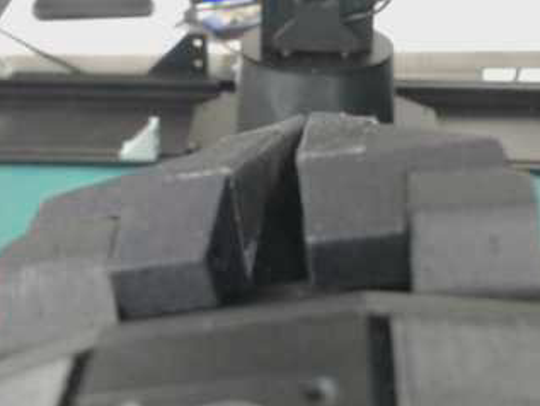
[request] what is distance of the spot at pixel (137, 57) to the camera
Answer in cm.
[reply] 100.5 centimeters
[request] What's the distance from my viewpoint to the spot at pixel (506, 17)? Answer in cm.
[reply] 118.5 centimeters
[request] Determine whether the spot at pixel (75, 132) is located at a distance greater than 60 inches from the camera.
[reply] no
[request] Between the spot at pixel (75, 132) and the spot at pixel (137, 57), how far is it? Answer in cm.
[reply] 24.5 centimeters
